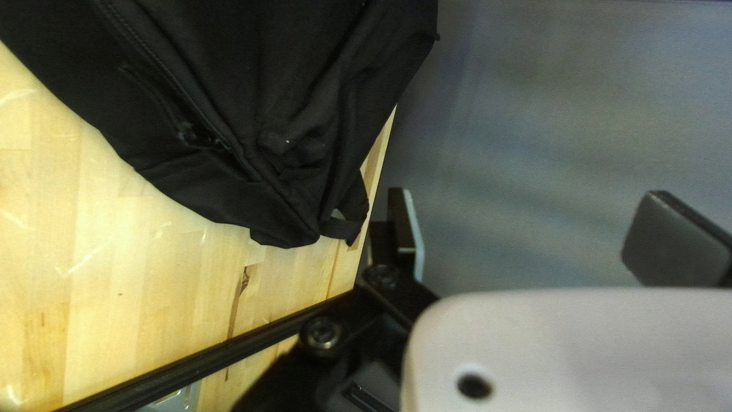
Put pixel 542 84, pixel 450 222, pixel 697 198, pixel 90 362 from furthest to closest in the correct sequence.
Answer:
pixel 450 222, pixel 542 84, pixel 697 198, pixel 90 362

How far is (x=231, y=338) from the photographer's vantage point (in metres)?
0.472

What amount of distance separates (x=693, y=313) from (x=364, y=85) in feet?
1.223

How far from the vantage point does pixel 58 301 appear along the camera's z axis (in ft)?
1.007

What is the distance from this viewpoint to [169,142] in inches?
11.54

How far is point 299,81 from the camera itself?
0.342m

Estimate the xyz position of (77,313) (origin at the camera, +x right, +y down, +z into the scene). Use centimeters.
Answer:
(-22.6, 9.0, 32.2)

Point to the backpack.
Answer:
(251,99)

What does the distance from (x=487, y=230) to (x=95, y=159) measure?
0.623 meters

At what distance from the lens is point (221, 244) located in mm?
417

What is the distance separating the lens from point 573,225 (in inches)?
26.36

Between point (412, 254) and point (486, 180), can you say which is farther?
point (486, 180)

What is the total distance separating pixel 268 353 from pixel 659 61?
71.5cm

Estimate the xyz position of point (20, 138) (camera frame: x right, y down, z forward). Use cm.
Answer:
(-21.8, -4.1, 25.8)

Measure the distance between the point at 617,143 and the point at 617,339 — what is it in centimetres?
68.5

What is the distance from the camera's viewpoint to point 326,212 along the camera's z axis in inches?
16.32

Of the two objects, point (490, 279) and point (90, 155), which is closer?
point (90, 155)

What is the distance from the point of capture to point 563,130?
67.2 cm
